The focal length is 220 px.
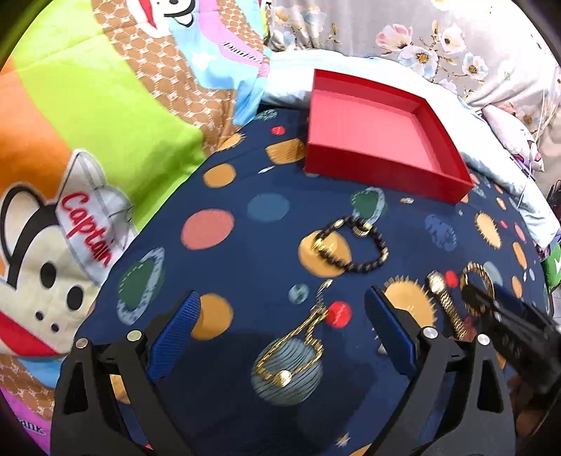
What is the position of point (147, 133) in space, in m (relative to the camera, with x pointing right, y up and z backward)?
(-0.138, 0.098, -0.177)

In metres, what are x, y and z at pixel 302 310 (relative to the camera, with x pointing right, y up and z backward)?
(0.016, -0.061, -0.150)

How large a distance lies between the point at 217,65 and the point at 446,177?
1.417ft

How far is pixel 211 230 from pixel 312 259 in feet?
0.305

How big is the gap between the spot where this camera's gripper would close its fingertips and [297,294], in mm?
34

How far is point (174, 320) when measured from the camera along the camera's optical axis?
83mm

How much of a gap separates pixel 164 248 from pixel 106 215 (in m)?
0.065

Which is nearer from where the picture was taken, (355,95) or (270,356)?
(270,356)

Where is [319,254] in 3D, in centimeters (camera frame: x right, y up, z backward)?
(3.3, -2.2, -18.2)

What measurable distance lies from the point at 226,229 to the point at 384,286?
0.489 ft

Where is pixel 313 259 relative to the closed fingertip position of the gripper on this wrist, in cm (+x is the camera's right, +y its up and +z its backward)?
(2.8, 0.9, -4.8)

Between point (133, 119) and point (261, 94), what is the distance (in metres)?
0.267

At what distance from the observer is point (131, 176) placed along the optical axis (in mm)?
161

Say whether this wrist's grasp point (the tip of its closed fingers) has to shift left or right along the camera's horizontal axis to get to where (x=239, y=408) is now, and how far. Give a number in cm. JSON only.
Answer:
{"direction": "left", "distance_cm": 2.6}

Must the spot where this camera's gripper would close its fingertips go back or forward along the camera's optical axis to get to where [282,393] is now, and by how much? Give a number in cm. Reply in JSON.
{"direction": "back", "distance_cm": 1.9}

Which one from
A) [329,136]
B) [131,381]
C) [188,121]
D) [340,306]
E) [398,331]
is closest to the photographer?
[131,381]

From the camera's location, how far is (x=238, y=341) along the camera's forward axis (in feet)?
0.435

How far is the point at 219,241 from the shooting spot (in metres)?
0.183

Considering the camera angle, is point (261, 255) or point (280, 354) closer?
point (280, 354)

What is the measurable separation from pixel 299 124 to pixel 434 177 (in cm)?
22.7

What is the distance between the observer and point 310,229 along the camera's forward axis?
19.7 cm

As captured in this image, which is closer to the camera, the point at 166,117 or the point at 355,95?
the point at 166,117

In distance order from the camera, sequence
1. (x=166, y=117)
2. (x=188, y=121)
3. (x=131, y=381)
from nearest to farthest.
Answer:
(x=131, y=381) → (x=166, y=117) → (x=188, y=121)

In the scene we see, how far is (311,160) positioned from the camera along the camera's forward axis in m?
0.231

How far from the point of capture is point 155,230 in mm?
187

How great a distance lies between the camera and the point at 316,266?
17.5 cm

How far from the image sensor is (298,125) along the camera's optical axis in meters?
0.329
